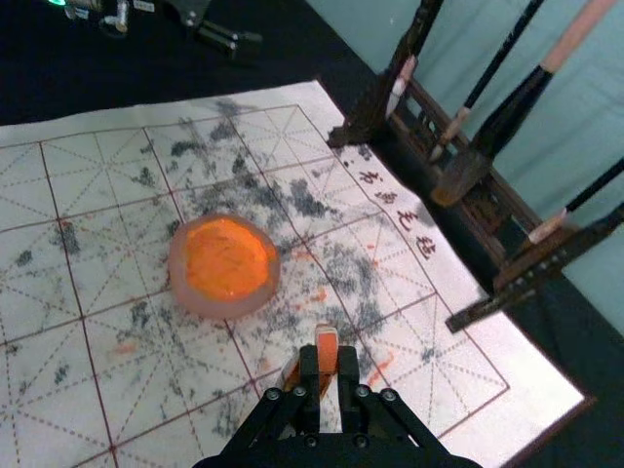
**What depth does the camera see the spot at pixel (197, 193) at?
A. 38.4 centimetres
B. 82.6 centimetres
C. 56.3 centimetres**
A. 38.4 centimetres

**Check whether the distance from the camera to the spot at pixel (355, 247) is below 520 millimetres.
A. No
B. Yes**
B. Yes

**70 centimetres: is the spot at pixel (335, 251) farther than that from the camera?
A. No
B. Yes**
A. No

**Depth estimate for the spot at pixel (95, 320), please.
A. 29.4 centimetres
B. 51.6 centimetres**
A. 29.4 centimetres

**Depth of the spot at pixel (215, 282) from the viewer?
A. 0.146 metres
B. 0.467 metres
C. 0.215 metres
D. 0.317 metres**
D. 0.317 metres

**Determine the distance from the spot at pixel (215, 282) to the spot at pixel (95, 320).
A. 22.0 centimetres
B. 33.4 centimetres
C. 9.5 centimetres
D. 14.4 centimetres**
C. 9.5 centimetres

